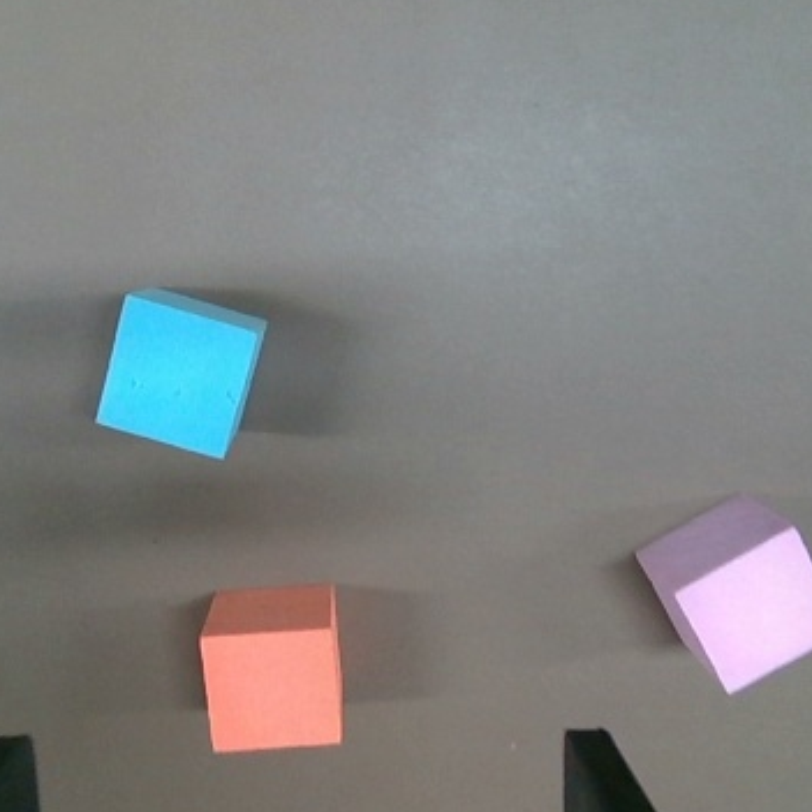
if the hand moves 0.49 m straight ahead, does it still fall short of the orange foam cube at (269,665)

nope

By how much, and which way, is the orange foam cube at (269,665) off to the side of the gripper? (in m)

left by 0.030

